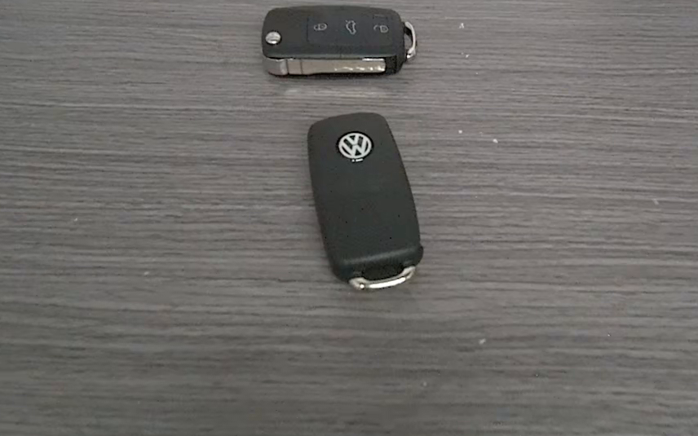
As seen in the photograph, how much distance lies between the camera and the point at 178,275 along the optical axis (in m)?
0.197

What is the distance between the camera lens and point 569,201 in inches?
8.22

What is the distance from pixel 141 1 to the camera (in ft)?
0.953

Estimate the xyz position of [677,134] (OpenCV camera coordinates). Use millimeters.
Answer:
(144, -34, 227)

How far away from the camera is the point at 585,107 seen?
0.237 metres

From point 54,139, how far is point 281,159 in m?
0.095

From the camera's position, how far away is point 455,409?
16.8 centimetres

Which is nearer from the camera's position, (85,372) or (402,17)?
(85,372)

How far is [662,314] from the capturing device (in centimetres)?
18.1

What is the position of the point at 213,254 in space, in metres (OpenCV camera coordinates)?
(-0.047, 0.011, 0.200)

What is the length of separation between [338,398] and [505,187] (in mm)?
99

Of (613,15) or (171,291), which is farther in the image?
(613,15)

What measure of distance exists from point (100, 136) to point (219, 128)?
0.049 metres

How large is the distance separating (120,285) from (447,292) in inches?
4.41

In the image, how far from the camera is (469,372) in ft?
0.569

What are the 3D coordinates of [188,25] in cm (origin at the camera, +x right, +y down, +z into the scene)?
(-8.0, -9.2, 27.7)

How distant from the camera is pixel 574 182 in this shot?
8.41 inches

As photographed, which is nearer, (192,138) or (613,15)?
(192,138)

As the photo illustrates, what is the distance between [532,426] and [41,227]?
18.2cm

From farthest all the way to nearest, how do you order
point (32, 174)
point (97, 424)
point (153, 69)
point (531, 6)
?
point (531, 6), point (153, 69), point (32, 174), point (97, 424)

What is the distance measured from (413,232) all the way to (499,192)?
0.157 feet

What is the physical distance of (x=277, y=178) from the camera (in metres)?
0.219

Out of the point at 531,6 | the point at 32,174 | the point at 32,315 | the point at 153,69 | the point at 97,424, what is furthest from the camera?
the point at 531,6
